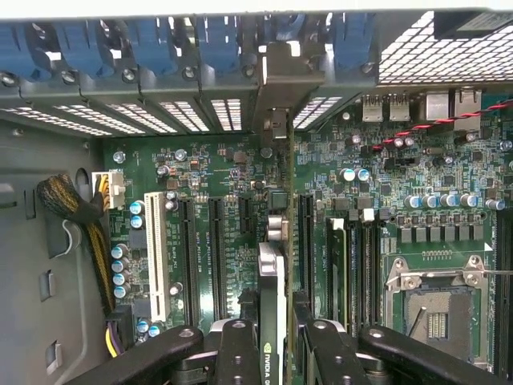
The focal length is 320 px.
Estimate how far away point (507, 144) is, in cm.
22.4
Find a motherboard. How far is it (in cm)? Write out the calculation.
Pixel: (394, 224)
Endpoints: (110, 210), (496, 241)
Size in the image = √((496 − 110)² + (241 − 210)²) = 387 px
Physical size ≈ 27.7 cm
Depth = focal length × physical size / size in the image = 320 × 27.7 / 387 = 22.9 cm
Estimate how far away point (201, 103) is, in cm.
12.8
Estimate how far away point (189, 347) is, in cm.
9.4
